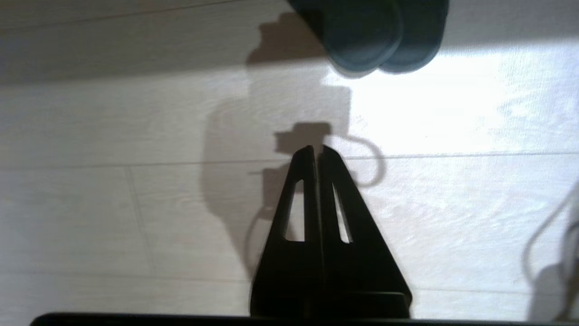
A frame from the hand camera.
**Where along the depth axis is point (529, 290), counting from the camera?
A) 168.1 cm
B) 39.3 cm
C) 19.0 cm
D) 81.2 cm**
B

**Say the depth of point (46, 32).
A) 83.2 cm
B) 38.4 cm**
B

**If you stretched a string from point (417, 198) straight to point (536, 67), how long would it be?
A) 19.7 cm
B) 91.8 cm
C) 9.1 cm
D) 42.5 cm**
A

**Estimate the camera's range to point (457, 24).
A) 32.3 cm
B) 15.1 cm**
A

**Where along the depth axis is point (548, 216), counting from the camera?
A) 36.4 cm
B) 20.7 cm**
A

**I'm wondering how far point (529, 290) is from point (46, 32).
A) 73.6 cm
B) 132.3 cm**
A

